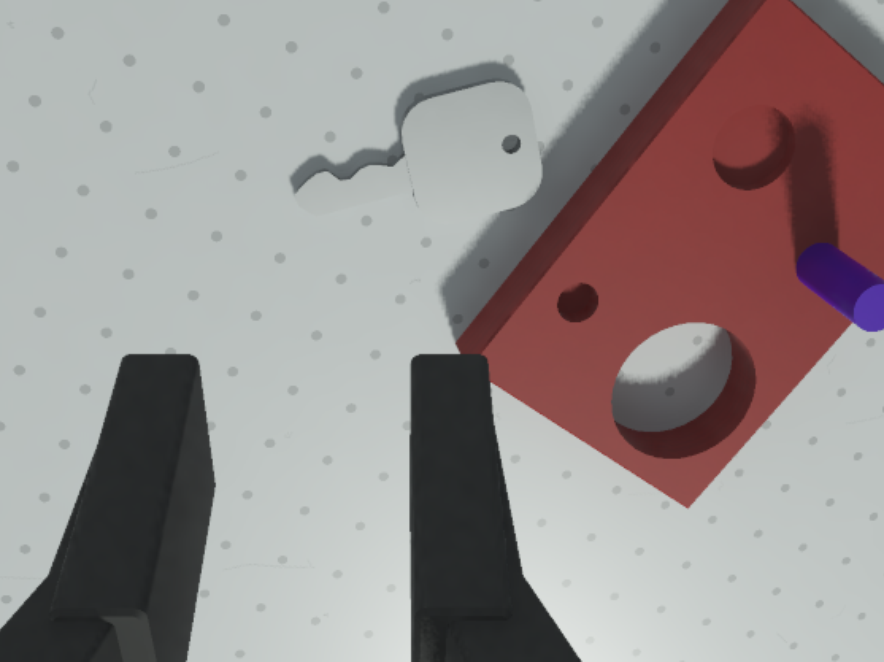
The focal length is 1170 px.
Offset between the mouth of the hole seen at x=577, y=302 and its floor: 5 millimetres
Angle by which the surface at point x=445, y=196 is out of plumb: 90°
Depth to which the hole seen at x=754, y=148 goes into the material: 3 millimetres
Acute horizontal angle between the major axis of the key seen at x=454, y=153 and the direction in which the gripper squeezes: 13°
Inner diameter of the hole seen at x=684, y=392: 33 millimetres
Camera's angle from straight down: 27°
